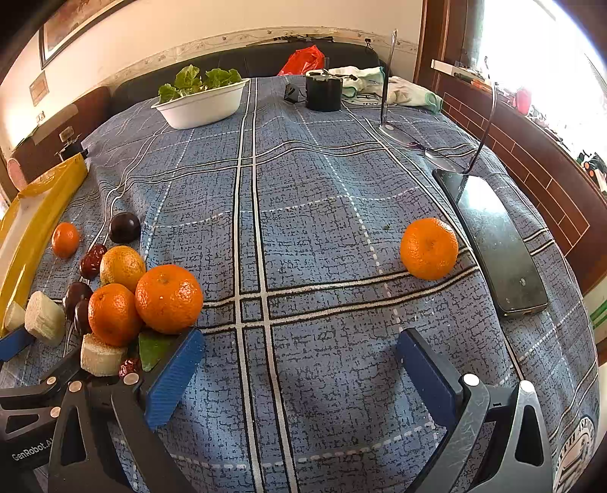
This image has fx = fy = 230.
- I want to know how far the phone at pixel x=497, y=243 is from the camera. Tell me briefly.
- From where the picture was taken, the phone at pixel x=497, y=243 is about 140 mm away.
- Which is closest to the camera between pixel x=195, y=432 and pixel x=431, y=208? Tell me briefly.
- Between pixel x=195, y=432 and pixel x=431, y=208, the one more in the foreground is pixel x=195, y=432.
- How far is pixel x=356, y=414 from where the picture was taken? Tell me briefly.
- Seen from the camera, pixel x=356, y=414 lies at a depth of 86 mm.
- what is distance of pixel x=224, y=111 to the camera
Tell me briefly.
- Pixel x=224, y=111 appears at a camera distance of 260 mm.
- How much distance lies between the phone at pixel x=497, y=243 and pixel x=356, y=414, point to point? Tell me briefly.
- The direct distance between the phone at pixel x=497, y=243 and pixel x=356, y=414 works out to 169 mm.
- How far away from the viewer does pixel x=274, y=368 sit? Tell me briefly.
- In camera coordinates, pixel x=274, y=368 has a depth of 101 mm.
